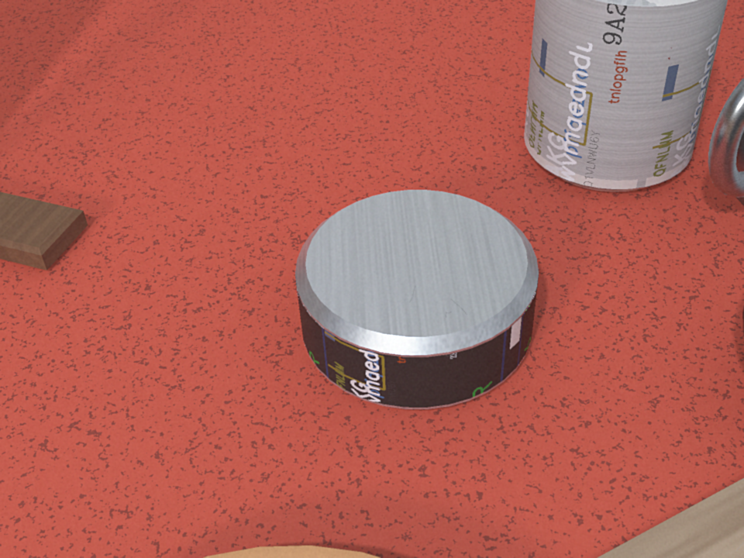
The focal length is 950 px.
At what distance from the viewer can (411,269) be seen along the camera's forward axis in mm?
328

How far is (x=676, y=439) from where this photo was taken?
314 millimetres

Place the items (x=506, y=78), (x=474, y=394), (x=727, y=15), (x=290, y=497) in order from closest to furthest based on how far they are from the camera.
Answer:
(x=290, y=497)
(x=474, y=394)
(x=506, y=78)
(x=727, y=15)

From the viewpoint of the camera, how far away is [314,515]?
29.8 cm

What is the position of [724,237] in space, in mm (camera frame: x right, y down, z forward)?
(143, -17, 387)

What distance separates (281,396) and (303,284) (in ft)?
0.134

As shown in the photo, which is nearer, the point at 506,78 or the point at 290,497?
the point at 290,497

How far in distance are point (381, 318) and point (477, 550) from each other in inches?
3.07

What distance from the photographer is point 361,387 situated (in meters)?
0.321

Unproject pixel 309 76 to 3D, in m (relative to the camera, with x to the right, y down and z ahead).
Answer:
(-0.032, -0.104, 0.491)

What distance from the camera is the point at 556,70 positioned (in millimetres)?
382

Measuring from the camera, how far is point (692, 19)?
0.353 metres

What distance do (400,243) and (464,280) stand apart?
2.9 centimetres

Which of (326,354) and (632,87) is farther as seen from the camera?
(632,87)

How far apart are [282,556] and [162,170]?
0.224 m

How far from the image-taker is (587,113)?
383mm

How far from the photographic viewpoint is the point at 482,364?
315mm

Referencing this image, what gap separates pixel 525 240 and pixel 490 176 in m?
0.089

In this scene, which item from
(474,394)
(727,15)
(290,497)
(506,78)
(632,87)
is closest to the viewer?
(290,497)

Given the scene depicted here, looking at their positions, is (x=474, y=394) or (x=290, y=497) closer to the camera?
(x=290, y=497)

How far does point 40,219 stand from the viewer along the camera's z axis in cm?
39.3

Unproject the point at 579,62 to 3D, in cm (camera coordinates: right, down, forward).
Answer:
(8.1, -8.4, 37.1)

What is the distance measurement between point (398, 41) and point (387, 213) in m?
0.194
